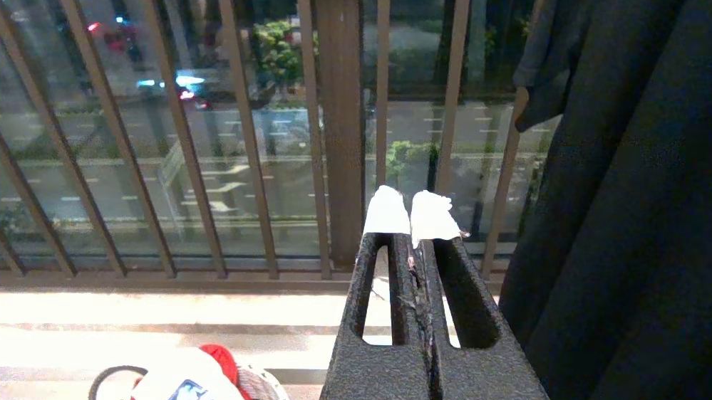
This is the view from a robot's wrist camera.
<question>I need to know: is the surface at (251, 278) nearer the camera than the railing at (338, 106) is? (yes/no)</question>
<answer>no</answer>
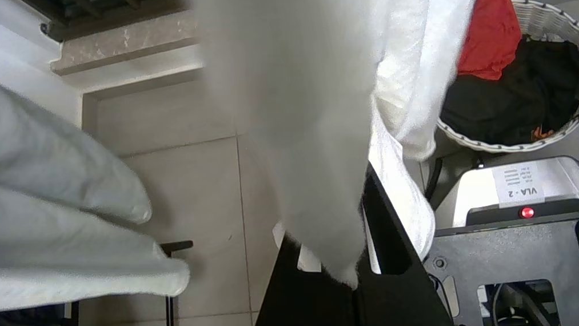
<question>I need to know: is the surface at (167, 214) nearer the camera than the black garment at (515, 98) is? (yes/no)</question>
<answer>no</answer>
